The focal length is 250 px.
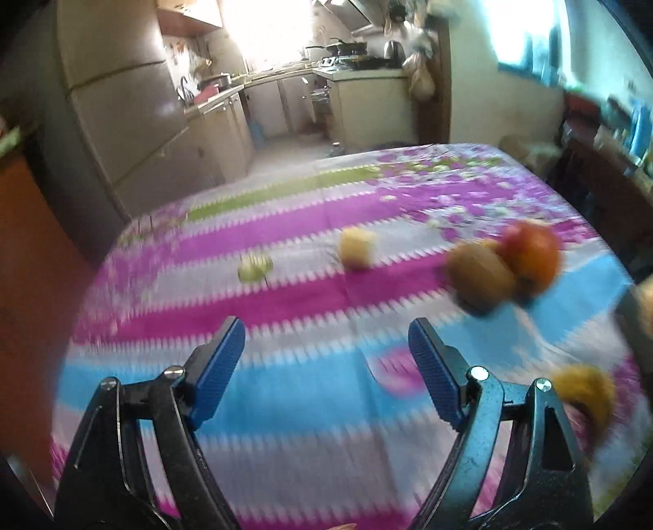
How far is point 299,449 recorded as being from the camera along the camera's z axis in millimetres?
118

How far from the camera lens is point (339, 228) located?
0.25 meters

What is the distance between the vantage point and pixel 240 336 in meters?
0.11

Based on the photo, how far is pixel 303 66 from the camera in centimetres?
208.4

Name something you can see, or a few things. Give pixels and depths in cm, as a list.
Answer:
- tablecloth (286, 391): 14.7 cm

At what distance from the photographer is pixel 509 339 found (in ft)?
0.46

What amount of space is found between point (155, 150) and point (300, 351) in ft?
3.07

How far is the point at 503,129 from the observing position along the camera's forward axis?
42.35 inches

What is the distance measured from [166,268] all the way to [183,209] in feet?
0.44

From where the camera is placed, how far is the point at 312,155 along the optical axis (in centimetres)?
200.6

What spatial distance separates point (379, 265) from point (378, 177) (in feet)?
0.52

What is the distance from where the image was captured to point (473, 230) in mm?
220

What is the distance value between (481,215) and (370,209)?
0.13m

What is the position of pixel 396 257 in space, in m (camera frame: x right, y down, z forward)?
(0.065, -0.003, 0.212)

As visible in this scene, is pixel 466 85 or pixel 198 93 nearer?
pixel 466 85

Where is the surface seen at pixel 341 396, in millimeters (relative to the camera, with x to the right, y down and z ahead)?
(13, 85, 140)

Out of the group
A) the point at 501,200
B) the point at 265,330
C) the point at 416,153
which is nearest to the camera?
the point at 265,330

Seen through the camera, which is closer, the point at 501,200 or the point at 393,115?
the point at 501,200
